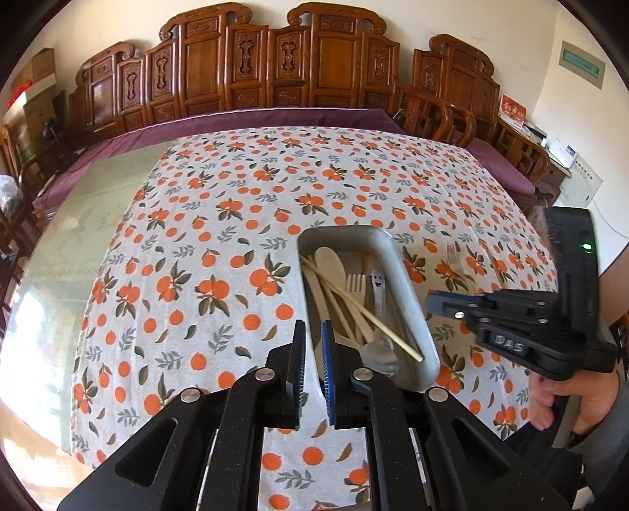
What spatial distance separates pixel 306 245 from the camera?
0.993 ft

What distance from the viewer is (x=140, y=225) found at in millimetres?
354

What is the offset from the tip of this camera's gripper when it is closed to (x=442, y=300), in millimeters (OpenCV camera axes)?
(113, -6, 60)

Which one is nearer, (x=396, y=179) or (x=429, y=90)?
(x=396, y=179)

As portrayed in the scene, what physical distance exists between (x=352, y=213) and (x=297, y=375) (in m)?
0.350

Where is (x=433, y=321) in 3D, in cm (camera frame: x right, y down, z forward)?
(15.8, 7.2, 28.9)

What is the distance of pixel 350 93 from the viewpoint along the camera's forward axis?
1041 millimetres

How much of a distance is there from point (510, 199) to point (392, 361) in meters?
0.668

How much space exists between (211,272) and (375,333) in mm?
225

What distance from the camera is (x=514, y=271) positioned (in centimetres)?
35.6

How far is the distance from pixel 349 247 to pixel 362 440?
24.6 cm

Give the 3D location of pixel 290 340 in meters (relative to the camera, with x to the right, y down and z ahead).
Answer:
(-0.027, 0.083, 0.265)

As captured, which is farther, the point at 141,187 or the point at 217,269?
the point at 141,187

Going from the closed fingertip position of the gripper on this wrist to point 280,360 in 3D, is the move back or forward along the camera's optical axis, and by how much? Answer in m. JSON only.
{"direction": "back", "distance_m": 0.039}

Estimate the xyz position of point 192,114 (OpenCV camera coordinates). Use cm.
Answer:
(-66.9, -83.9, 100.3)

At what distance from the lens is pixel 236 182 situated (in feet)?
1.424

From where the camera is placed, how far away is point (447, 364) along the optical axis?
25.3cm

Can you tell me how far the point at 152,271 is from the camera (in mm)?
302

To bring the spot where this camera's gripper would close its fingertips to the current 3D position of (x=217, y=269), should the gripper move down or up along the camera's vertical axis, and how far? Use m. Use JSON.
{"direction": "up", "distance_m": 0.033}

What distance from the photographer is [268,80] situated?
955 mm

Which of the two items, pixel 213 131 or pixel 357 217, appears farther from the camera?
pixel 213 131

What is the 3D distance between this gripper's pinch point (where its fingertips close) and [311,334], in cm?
13.6

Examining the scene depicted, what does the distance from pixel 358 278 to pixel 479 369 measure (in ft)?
0.700

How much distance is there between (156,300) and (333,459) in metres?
0.291

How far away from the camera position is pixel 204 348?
0.815 feet

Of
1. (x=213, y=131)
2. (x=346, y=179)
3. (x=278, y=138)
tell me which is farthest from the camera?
(x=213, y=131)

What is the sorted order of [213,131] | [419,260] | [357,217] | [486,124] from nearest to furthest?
[419,260], [357,217], [213,131], [486,124]
